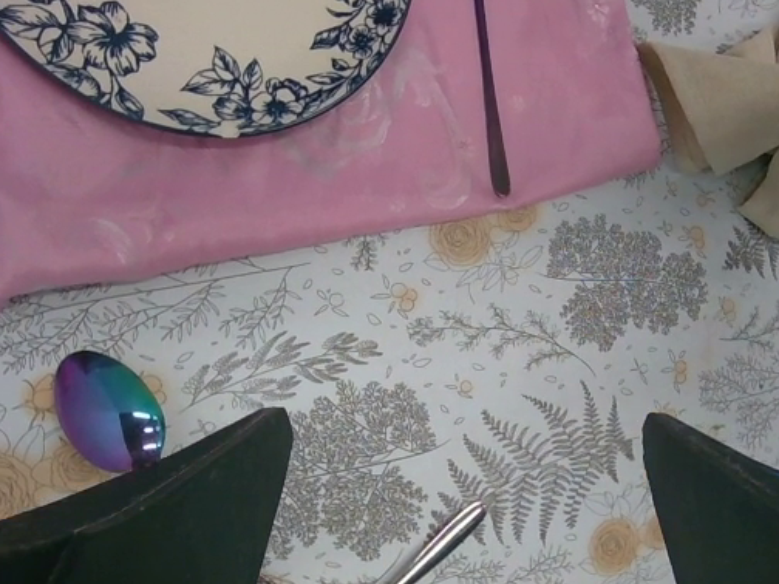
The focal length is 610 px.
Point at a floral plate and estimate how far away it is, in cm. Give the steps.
Position in the image: (229, 56)
Opposite edges: (30, 56), (385, 56)
Apparent span = 385 - 30 = 355 px
Actual span ≈ 16.3 cm
Distance from the camera = focal length · actual span / apparent span = 610 · 16.3 / 355 = 28.0 cm
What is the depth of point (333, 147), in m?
0.330
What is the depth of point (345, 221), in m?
0.334
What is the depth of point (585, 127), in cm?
38.0
